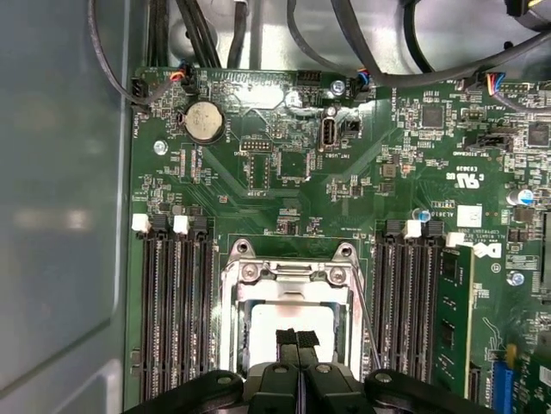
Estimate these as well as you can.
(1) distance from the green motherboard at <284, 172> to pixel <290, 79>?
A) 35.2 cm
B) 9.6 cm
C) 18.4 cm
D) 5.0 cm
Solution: D) 5.0 cm
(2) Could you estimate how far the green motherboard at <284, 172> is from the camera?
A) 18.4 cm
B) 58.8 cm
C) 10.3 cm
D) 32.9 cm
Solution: A) 18.4 cm
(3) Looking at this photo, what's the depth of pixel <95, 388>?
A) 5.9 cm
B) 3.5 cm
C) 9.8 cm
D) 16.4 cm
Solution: D) 16.4 cm
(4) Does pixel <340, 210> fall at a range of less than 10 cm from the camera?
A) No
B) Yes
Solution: A) No
